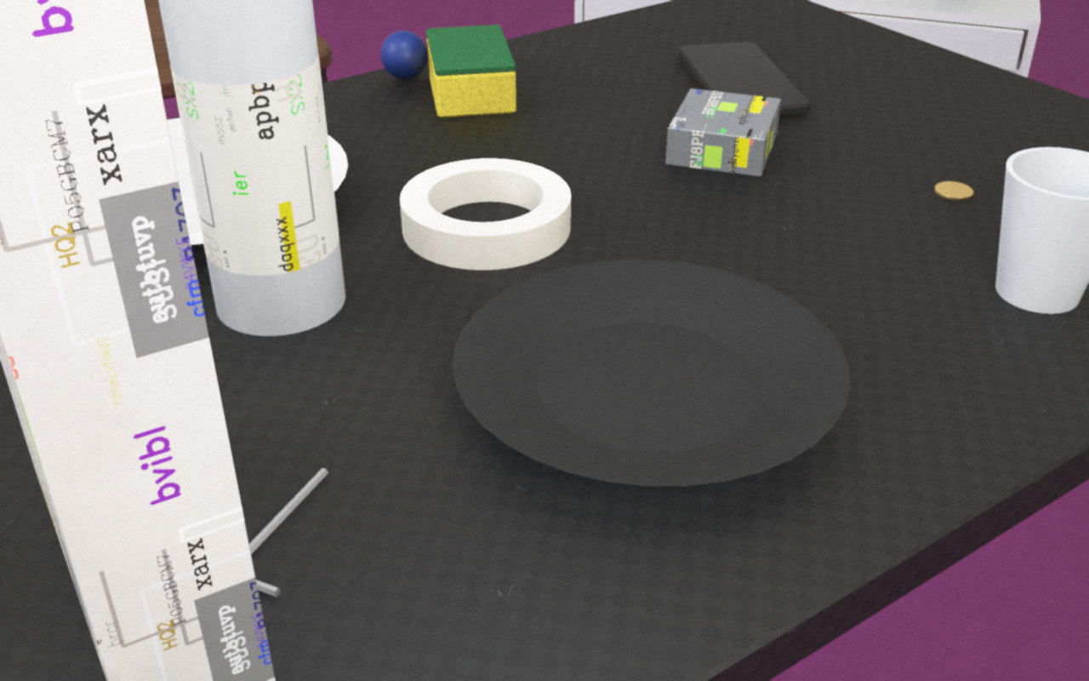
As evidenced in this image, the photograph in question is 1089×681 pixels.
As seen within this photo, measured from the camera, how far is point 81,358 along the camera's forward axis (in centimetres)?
34.2

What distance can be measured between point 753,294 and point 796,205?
0.513 feet

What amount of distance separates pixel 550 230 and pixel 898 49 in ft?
1.602

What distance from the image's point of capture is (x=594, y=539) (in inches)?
20.81

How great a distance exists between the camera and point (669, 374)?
628 mm

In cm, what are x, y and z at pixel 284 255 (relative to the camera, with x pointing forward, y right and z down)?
(64.1, -14.3, -4.6)

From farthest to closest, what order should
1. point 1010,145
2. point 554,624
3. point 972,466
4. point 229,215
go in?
point 1010,145 > point 229,215 > point 972,466 > point 554,624

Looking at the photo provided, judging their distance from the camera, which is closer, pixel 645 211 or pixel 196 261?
pixel 196 261

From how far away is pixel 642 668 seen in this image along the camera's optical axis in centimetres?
46.7

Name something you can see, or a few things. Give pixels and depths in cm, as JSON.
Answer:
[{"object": "coin", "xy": [954, 191], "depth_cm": 81.4}, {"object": "hex key", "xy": [279, 521], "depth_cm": 53.5}]

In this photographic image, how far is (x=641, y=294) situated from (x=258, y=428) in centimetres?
23.1

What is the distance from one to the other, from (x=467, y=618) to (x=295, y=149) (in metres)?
0.269

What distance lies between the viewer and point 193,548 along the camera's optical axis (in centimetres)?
39.7

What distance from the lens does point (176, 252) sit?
341 mm

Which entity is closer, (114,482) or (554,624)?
(114,482)

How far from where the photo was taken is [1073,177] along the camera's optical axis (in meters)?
0.690

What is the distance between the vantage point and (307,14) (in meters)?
0.594

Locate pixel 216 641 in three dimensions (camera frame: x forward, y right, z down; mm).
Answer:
(423, -119, 109)
